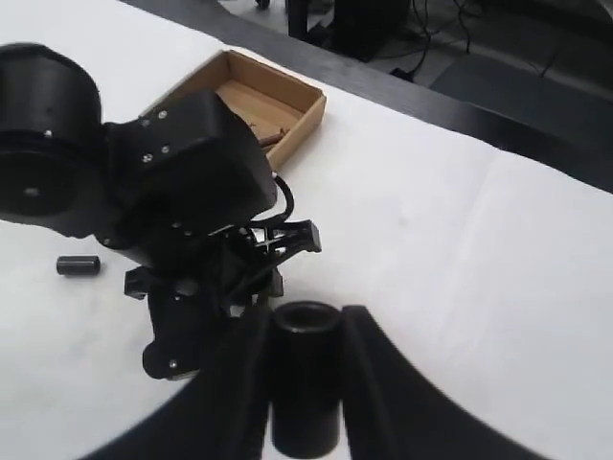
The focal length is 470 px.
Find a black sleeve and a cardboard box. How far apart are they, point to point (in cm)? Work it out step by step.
Black sleeve: pixel (306, 394), depth: about 10.6 cm
Cardboard box: pixel (308, 114), depth: about 53.1 cm
Gap across the image: about 14.9 cm
Depth gap = 53.1 - 10.6 = 42.5 cm
Straight-line distance = sqrt(gap across the image^2 + depth gap^2) = sqrt(14.9^2 + 42.5^2) = 45.0 cm
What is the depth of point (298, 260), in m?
0.468
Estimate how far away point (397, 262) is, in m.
0.471
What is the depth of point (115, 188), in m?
0.234
